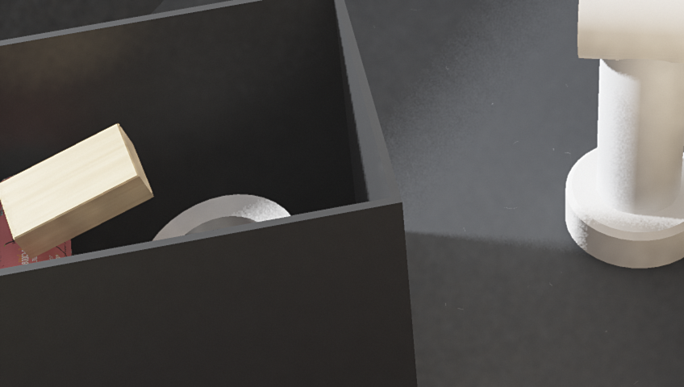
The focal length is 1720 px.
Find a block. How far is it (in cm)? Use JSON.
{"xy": [74, 191], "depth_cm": 101.5}
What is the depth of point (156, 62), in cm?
108.4
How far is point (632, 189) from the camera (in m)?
1.149
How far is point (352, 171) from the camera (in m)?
1.174
